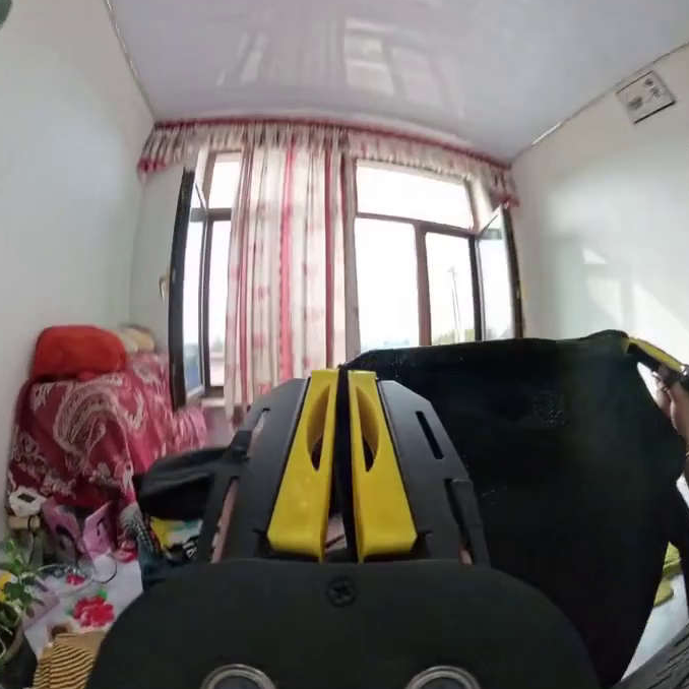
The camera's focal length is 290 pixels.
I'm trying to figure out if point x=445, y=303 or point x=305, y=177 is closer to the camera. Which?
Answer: point x=305, y=177
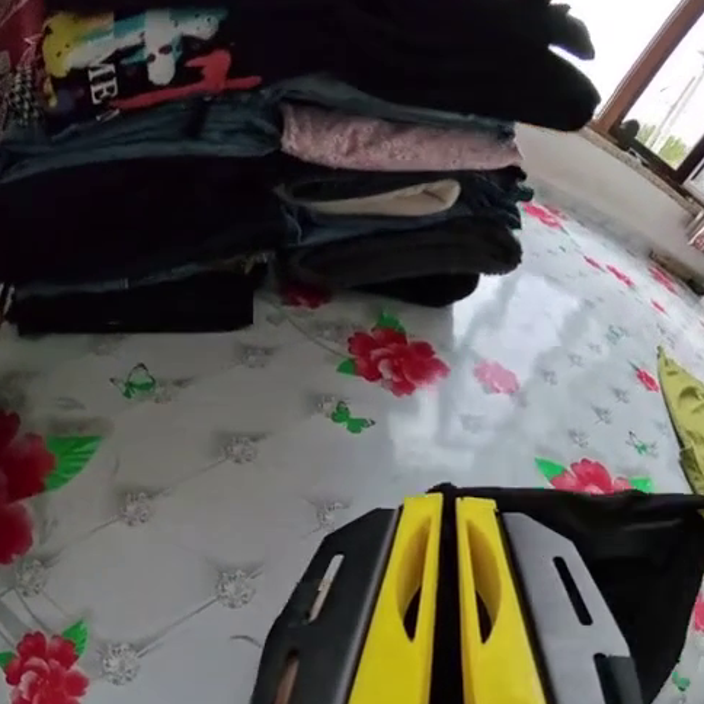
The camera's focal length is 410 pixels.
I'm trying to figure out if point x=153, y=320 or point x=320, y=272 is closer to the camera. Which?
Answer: point x=153, y=320
